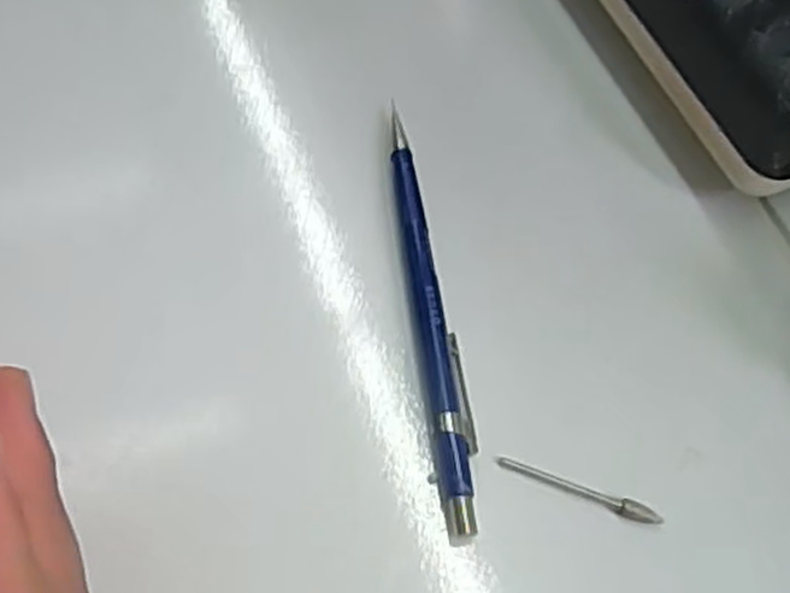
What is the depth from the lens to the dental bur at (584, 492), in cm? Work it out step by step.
Edges: (497, 464), (663, 520)
Physical size across the line of sight ≈ 4.8 cm
Apparent size = √((663 − 497)² + (520 − 464)²) = 175 px
Focal length ≈ 890 px
Depth = focal length × physical size / apparent size = 890 × 4.8 / 175 = 24.4 cm
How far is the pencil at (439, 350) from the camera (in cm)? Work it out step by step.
Edges: (391, 100), (456, 543)
Physical size across the line of sight ≈ 13.2 cm
Apparent size = √((456 − 391)² + (543 − 100)²) = 448 px
Depth = focal length × physical size / apparent size = 890 × 13.2 / 448 = 26.2 cm
